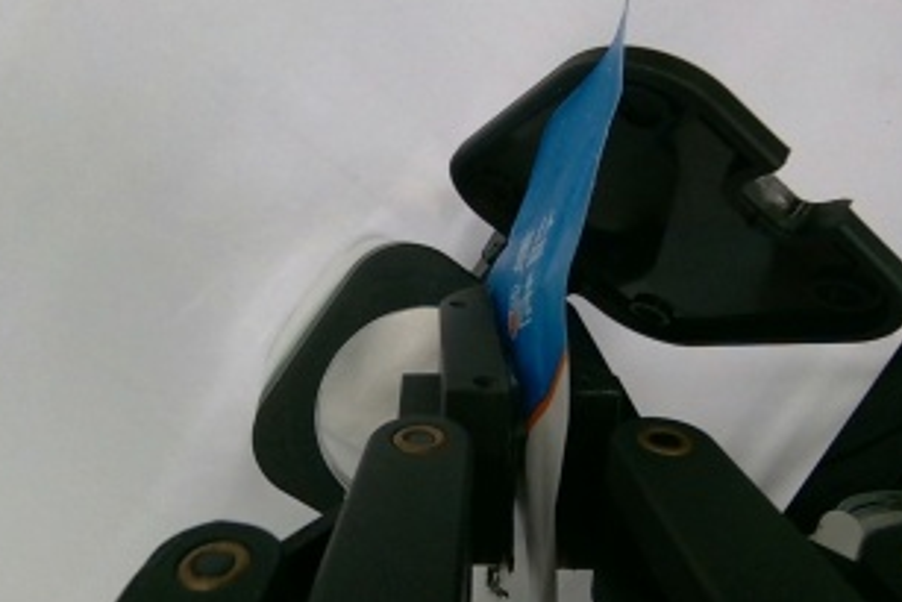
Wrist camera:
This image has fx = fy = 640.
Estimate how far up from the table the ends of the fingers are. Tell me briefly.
The tips are 5.3 inches up.
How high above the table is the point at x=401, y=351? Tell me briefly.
It's 3.1 inches up.
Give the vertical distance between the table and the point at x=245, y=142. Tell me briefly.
It's 0.0 inches up.
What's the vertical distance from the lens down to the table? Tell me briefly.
The camera is at 9.4 inches.
